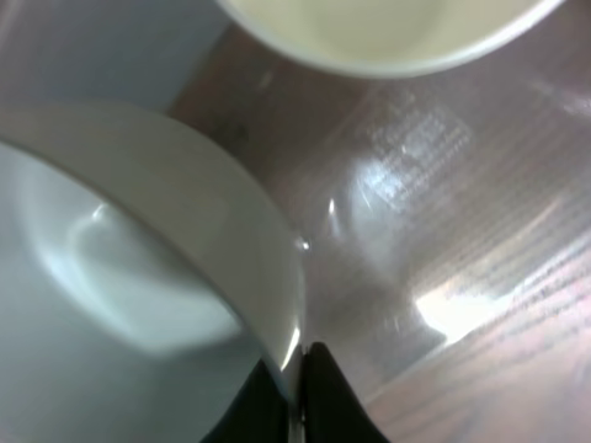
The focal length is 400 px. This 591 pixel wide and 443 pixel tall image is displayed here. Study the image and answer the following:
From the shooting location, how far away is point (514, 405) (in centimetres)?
18.1

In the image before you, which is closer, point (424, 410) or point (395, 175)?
point (395, 175)

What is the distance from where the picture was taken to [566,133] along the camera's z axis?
0.15 meters

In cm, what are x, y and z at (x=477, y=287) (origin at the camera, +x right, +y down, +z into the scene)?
(7.6, 2.8, 16.9)

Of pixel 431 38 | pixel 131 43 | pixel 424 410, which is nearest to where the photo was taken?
pixel 431 38

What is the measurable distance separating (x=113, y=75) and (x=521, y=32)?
0.530 feet

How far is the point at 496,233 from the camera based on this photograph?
16.1 centimetres

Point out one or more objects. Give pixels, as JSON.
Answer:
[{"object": "pale grey bowl", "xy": [79, 246]}]

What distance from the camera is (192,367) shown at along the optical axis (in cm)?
13.0

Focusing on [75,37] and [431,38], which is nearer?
[431,38]

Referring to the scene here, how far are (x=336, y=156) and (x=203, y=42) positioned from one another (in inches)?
2.82

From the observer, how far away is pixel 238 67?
0.16 meters

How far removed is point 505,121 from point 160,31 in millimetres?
141

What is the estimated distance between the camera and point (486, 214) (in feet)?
0.52

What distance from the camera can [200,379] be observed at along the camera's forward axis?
5.07 inches

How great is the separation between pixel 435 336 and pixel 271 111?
121 millimetres

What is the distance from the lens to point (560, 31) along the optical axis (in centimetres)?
13.7

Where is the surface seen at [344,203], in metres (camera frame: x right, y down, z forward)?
(0.020, -0.008, 0.169)
